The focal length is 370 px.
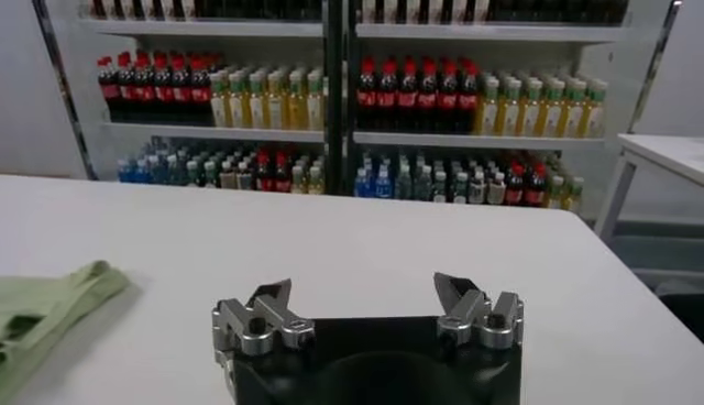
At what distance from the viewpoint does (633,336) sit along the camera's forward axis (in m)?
0.384

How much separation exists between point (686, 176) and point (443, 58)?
89.5 centimetres

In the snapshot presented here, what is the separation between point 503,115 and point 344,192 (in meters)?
0.629

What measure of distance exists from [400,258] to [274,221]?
21.3 centimetres

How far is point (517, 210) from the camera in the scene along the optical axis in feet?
2.078

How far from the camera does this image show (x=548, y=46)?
4.826 ft

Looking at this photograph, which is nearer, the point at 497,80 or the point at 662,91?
the point at 497,80

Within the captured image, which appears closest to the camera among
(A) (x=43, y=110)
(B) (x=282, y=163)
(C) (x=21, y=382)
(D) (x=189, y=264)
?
(C) (x=21, y=382)

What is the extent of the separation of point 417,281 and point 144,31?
1.353m

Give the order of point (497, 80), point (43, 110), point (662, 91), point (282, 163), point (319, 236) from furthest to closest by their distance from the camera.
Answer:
point (43, 110) > point (662, 91) > point (282, 163) > point (497, 80) > point (319, 236)

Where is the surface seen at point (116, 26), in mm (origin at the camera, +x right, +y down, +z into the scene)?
(-849, -636, 1279)

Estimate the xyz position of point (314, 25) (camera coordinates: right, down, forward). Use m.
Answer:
(-0.139, -0.601, 1.207)

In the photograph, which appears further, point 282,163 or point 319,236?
point 282,163

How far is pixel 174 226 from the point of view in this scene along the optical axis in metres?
0.562

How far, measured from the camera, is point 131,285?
0.439m

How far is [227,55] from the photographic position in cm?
155.5

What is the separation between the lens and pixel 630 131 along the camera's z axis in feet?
3.807

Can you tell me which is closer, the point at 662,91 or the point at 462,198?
the point at 462,198

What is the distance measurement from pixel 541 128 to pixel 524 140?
3.15 inches

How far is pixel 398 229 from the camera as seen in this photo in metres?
0.571

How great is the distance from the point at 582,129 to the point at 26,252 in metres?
1.500

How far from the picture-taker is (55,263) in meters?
0.473

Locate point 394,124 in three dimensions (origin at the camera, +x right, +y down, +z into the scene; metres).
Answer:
(0.141, -0.300, 1.339)
